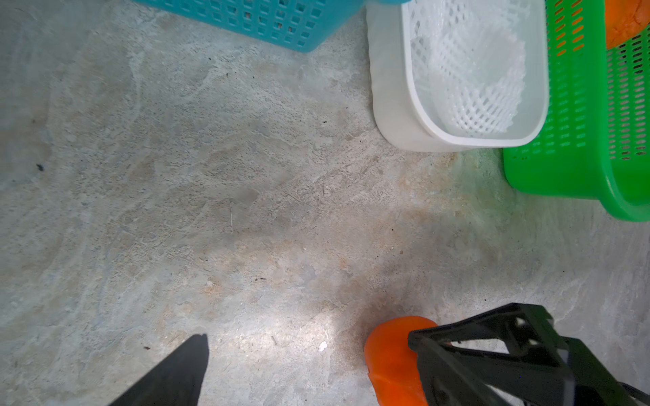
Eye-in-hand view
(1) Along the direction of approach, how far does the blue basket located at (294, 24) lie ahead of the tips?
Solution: 0.136 meters
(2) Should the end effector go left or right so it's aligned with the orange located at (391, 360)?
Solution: right
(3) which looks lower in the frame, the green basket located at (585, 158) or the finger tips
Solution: the finger tips
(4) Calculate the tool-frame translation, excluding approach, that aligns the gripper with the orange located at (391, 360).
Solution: 0.058 meters to the right, 0.085 meters down
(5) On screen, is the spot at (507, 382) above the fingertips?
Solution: no
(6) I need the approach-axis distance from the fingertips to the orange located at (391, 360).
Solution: 0.046 meters
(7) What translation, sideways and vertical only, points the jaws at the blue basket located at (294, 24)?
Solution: 0.015 meters to the left, 0.127 meters up
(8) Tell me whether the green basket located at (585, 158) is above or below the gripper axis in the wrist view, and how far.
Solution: 0.038 meters up
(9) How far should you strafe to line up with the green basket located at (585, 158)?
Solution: 0.242 meters to the right
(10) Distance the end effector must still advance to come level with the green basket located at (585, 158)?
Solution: 0.139 meters
